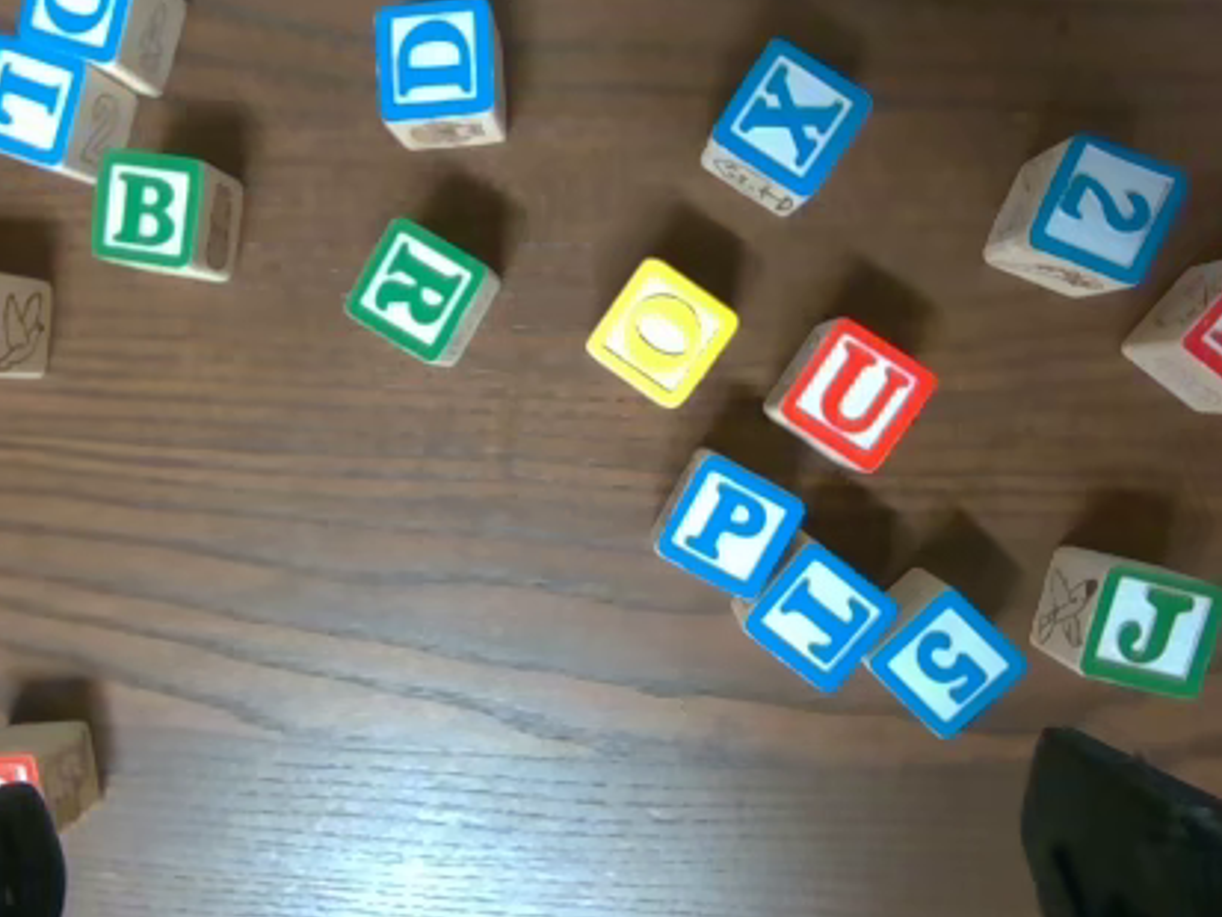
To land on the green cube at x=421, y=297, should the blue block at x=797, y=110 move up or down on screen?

down

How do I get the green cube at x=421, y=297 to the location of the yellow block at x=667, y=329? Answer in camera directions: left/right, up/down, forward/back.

6.4 centimeters to the right; 1.0 centimeters down; 0.7 centimeters back

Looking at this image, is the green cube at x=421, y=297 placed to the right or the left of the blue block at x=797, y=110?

left

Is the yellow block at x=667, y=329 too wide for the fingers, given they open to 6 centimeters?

no

